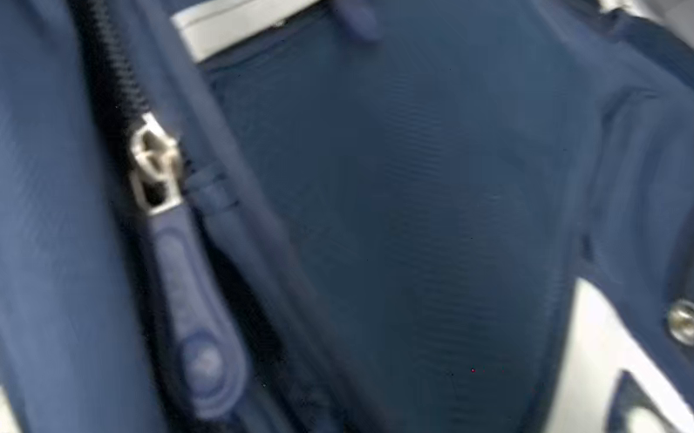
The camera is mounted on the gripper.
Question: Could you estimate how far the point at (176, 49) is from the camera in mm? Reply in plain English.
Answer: 121 millimeters, roughly.

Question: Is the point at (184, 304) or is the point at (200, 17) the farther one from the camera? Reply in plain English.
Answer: Probably the point at (200, 17).

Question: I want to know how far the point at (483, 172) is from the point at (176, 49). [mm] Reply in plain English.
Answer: Around 127 millimeters, point to point.

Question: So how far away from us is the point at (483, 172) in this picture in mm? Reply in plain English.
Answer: It's 219 millimeters away.

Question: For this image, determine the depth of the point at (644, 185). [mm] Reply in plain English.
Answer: About 293 millimeters from the camera.

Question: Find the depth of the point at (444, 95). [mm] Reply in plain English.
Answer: Somewhere near 220 millimeters.

